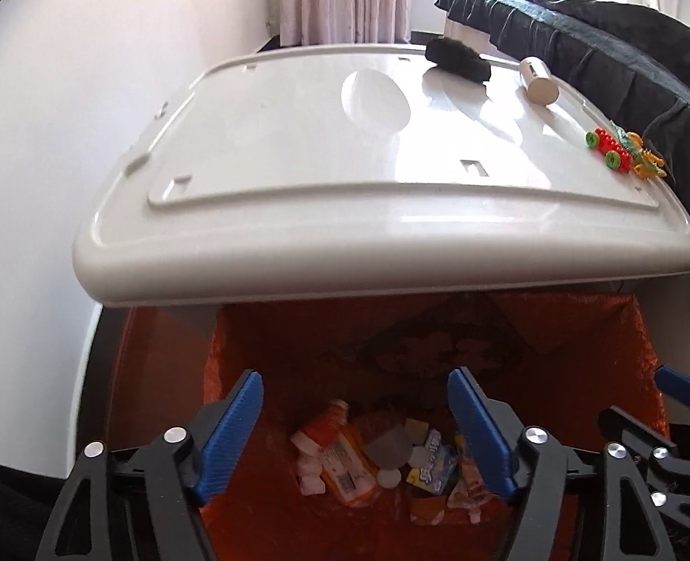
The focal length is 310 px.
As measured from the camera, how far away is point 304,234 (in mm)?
162

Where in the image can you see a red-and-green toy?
[611, 146]

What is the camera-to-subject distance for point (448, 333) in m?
0.236

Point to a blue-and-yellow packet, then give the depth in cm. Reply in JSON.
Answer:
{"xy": [433, 465], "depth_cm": 34.1}

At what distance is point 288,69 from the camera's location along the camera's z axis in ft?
1.133

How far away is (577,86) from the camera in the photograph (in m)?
0.356

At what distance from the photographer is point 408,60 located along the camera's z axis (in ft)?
1.182

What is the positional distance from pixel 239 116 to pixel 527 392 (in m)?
0.453

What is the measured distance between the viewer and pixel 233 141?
237 mm

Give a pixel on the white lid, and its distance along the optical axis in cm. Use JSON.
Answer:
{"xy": [355, 222], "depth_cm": 16.7}

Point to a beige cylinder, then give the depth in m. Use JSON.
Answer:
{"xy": [538, 81], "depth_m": 0.277}

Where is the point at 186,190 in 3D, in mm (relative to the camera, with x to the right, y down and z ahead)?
(-118, -68, 202)

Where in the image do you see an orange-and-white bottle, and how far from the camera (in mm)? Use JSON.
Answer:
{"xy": [327, 425], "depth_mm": 351}

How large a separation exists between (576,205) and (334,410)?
343mm

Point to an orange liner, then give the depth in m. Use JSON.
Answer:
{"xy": [606, 372], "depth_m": 0.207}

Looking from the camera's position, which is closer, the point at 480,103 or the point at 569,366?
the point at 569,366

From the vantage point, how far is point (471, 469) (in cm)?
31.8

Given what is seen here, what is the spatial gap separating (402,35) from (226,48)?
115.7 cm

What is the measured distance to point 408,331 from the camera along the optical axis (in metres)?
0.236

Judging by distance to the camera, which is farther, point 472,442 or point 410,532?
point 410,532

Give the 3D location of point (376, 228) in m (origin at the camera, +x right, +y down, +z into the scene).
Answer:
(0.017, -0.028, 0.164)

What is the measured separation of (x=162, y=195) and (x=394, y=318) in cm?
20.0

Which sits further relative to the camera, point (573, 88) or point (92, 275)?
point (573, 88)
